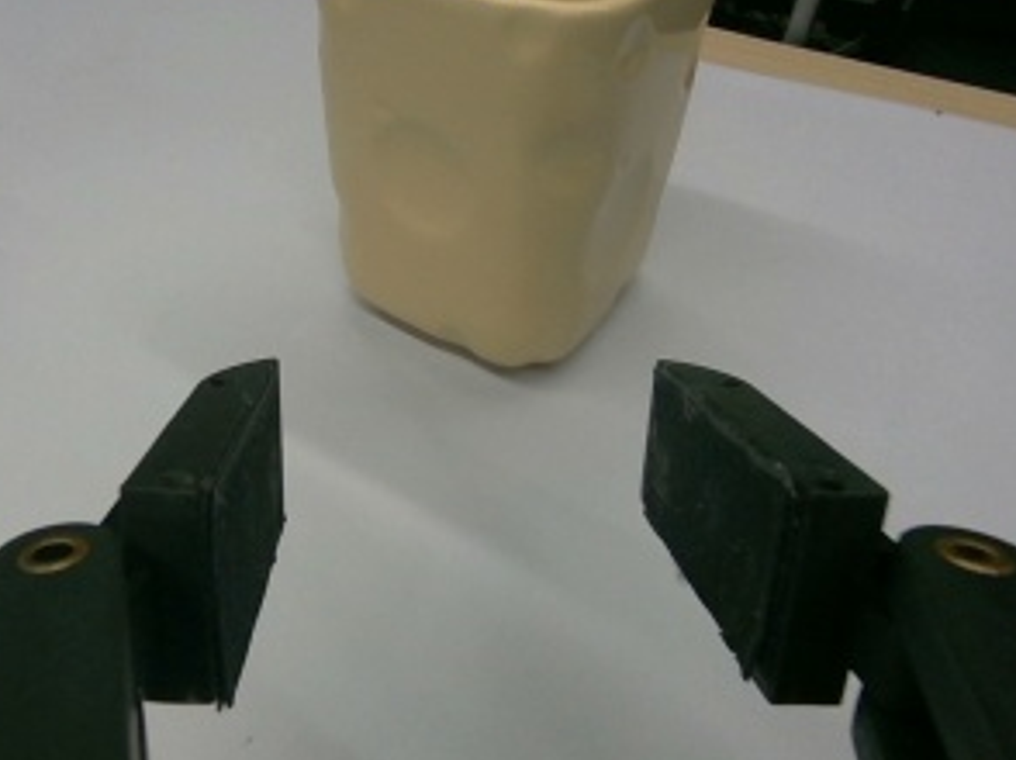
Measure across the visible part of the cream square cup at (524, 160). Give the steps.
Actual size: about 9.5 cm
Opposite edges: (333, 160), (668, 160)
Apparent size = 668 - 333 = 335 px
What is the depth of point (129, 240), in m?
0.28
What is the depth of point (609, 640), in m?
0.17
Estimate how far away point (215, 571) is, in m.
0.07
